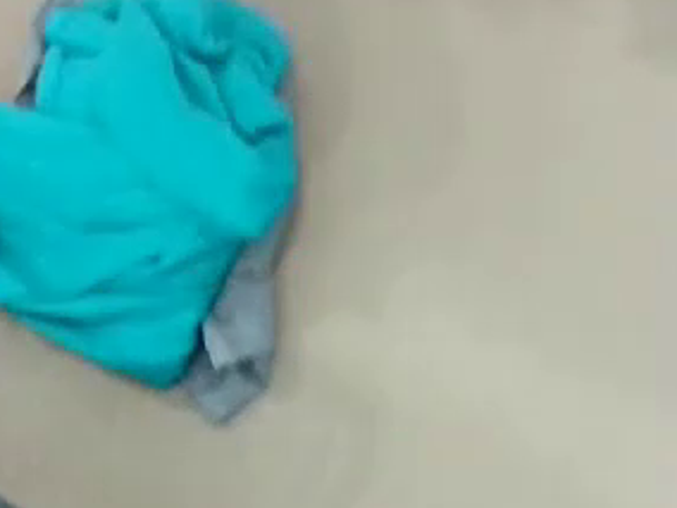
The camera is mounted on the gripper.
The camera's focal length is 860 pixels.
Taking depth into account, the surface at (418, 375) and the surface at (263, 137) are 137 mm apart.
The distance between the camera and the surface at (404, 53) comes out to 453 mm.
The straight-line distance between the surface at (60, 153) and the surface at (125, 349) is 102 mm.
As the crow flies, the surface at (27, 199) to the surface at (404, 53) is 210 mm.
Relative to the camera, the surface at (532, 106) sits at a depth of 439 mm.
The distance between the lens and the surface at (418, 375) is 417 mm.
